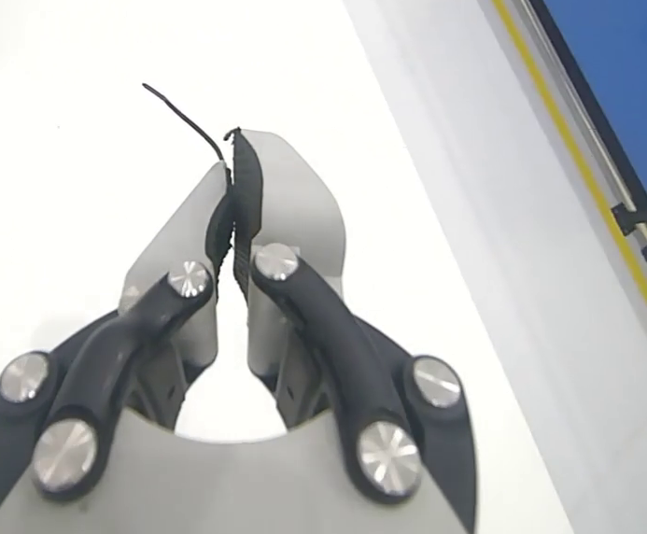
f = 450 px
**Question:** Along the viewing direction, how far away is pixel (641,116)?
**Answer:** around 76.4 inches

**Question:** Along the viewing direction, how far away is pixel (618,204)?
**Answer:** around 82.2 inches

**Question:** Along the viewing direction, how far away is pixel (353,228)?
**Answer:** around 18.1 inches

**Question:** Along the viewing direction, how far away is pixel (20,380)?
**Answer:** around 2.7 inches

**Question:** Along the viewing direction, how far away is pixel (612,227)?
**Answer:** around 79.0 inches

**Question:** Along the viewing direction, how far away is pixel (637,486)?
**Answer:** around 67.6 inches

